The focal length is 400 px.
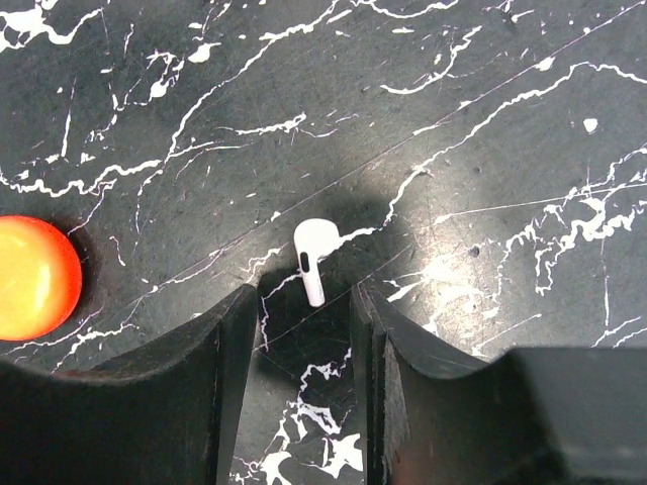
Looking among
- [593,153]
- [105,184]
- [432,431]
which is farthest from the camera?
[105,184]

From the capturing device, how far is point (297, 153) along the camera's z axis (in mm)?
153

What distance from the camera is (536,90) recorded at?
0.463 ft

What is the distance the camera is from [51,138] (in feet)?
0.538

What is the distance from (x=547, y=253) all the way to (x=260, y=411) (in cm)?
12.7

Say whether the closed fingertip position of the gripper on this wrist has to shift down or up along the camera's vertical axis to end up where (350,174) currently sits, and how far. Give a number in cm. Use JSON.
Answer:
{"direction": "up", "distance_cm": 4.4}

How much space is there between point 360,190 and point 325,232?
0.021 meters

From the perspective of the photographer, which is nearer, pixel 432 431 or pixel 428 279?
pixel 432 431

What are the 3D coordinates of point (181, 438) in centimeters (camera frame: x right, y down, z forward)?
(-2.4, 3.2, 6.6)

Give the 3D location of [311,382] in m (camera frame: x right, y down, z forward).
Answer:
(-0.005, 0.054, 0.159)

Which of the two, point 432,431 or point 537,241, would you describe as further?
point 537,241

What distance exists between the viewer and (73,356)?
6.70 inches

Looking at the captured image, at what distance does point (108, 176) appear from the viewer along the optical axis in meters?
0.162

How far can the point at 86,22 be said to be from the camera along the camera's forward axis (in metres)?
0.159

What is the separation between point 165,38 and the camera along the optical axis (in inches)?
6.12

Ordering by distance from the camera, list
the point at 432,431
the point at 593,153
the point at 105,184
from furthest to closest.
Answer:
1. the point at 105,184
2. the point at 593,153
3. the point at 432,431

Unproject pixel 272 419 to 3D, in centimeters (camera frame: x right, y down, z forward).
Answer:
(-2.1, 7.1, 16.2)

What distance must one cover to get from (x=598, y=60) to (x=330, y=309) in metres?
0.132

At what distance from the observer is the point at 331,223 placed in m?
0.153

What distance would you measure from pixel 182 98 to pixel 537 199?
14.0 cm

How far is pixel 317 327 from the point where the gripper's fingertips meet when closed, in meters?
0.018

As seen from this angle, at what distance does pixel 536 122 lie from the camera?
142 mm

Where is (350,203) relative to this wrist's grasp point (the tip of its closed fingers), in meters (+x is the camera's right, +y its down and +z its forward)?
(0.018, -0.033, 0.002)

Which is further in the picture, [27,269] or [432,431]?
[27,269]

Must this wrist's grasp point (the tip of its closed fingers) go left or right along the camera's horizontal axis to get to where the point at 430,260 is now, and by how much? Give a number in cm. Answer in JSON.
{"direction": "right", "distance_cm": 4.8}

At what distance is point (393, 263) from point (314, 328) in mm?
40

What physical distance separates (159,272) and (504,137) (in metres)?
0.144
